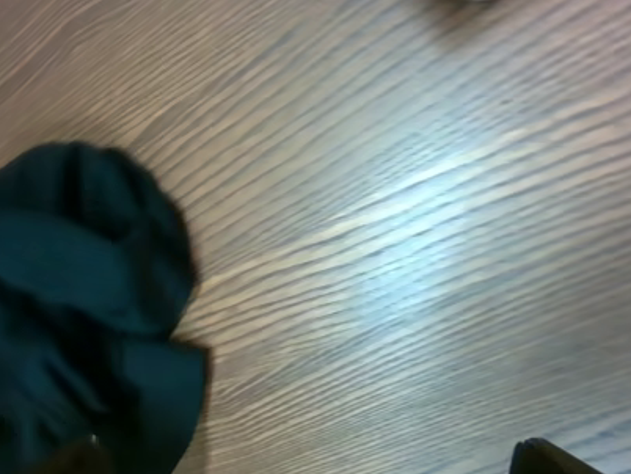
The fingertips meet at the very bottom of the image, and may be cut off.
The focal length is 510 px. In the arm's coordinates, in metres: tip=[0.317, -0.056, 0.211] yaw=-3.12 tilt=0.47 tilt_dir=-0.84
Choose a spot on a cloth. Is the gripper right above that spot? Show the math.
Cloth: pixel (46, 278)
Where the gripper would land: (425, 309)
Gap right in the image ≈ -0.215 m
Gap up in the image ≈ 0.017 m
Image right, in the arm's axes = (cos(yaw), sin(yaw)) = (cos(-3.12), sin(-3.12)) = (-1.000, -0.022)
Image up, in the arm's axes = (-sin(yaw), cos(yaw)) = (0.022, -1.000)
Move = gap right × image right + gap up × image up = -0.215 × (-1.000, -0.022) + 0.017 × (0.022, -1.000) = (0.215, -0.012) m
Target = tip + move = (0.317, -0.056) + (0.215, -0.012) = (0.532, -0.068) m
Length of the move = √(0.215² + (-0.012)²) = 0.215 m
Lined up (within 0.02 m)? 0.215 ≥ 0.02, so no
